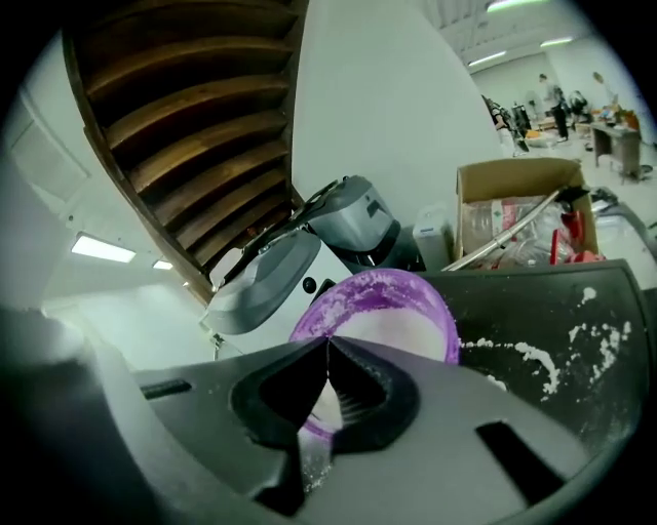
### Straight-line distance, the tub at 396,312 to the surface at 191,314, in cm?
They're about 495.0 centimeters apart.

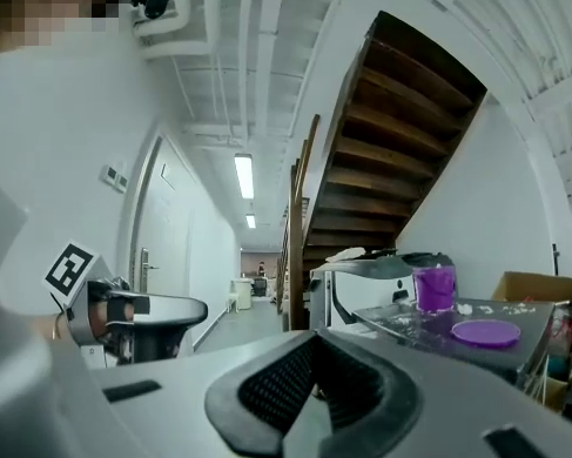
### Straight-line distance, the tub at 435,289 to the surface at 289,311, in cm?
They're about 166.5 centimeters apart.

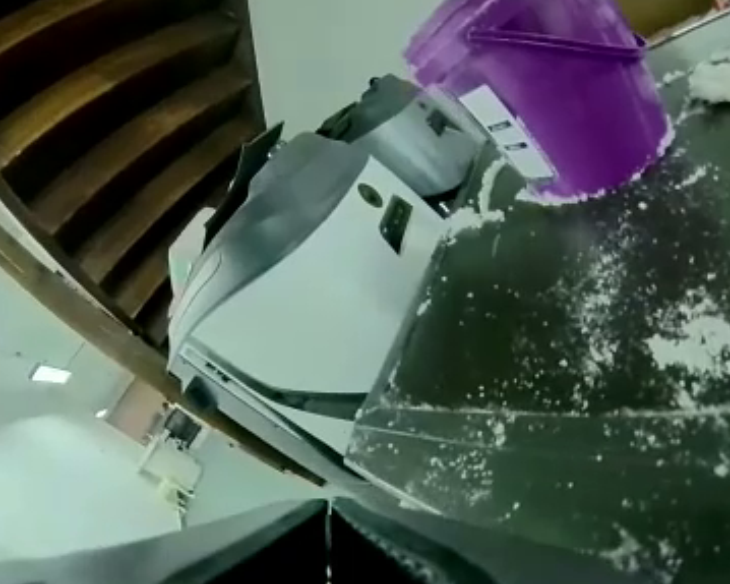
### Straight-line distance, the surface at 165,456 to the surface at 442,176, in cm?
They're about 434.4 centimeters apart.

